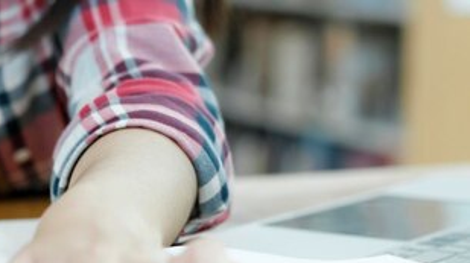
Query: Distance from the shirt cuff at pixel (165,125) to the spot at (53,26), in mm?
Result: 200 millimeters
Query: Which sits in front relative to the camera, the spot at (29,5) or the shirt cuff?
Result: the shirt cuff
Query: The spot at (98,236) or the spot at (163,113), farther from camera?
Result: the spot at (163,113)
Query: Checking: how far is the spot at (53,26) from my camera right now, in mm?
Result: 1288 millimeters
